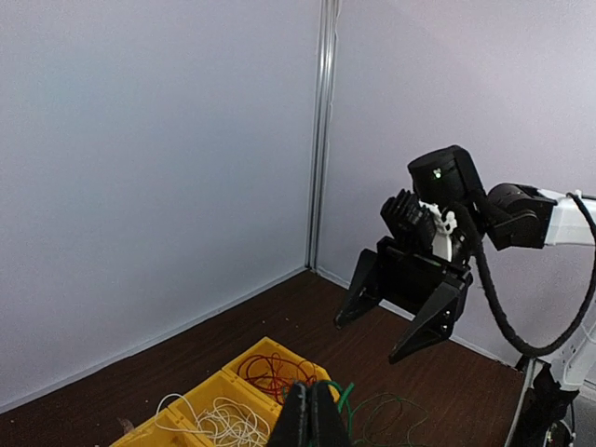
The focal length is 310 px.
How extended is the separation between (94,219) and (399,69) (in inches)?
29.29

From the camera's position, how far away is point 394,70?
68.3cm

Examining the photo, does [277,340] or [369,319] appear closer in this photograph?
[277,340]

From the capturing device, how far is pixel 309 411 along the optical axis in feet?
0.251

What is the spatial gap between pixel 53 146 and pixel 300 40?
630mm

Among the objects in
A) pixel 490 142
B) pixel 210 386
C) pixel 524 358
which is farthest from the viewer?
pixel 524 358

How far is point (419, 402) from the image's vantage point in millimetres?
533

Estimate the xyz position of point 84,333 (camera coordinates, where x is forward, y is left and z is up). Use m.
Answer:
(0.521, 0.463, -0.210)

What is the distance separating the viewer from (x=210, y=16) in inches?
20.44

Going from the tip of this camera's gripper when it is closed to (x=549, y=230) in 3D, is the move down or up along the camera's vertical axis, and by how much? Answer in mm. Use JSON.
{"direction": "up", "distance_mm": 56}

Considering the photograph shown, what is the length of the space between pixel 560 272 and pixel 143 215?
2.953ft

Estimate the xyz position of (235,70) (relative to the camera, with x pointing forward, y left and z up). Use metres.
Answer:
(0.614, 0.155, 0.357)

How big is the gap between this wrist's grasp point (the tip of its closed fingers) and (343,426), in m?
0.028

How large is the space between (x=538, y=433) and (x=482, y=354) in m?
0.268

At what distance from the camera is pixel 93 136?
445 millimetres

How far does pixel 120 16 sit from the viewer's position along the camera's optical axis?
39.3cm

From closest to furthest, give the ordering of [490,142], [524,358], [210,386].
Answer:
[210,386], [490,142], [524,358]

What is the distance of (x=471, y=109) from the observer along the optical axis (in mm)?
591

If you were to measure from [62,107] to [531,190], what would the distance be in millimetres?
697

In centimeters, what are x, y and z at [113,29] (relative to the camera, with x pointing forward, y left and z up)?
(39.4, 33.4, 35.3)

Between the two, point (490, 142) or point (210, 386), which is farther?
point (490, 142)

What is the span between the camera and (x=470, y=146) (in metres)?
0.620

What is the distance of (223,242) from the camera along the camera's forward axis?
2.457 ft

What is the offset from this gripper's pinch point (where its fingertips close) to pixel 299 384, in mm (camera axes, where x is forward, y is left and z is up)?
(-4, 3, 7)

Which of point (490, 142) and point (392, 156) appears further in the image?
point (392, 156)

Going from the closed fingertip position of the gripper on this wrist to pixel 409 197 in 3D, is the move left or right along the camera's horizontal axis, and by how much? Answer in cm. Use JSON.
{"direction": "right", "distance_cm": 7.7}

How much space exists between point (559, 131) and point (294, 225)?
0.740m
